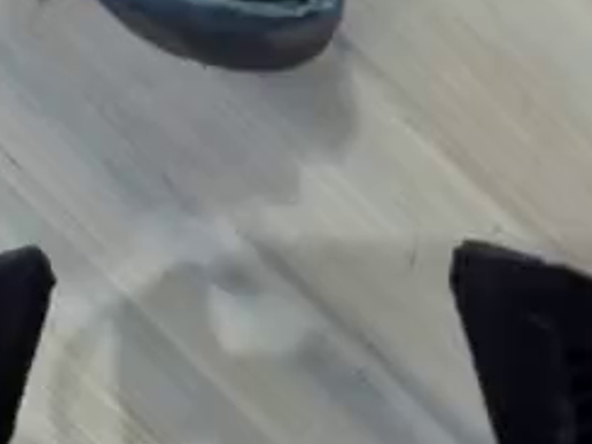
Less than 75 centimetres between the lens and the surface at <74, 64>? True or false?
true

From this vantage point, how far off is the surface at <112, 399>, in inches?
Approximately 15.5 inches.

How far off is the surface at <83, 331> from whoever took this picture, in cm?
Close to 39.2 centimetres.

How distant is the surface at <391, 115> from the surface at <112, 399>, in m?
0.177 metres or so.

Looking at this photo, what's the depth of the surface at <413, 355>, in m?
Maybe 0.399 metres.

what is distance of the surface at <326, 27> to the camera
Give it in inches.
Its depth is about 15.1 inches.

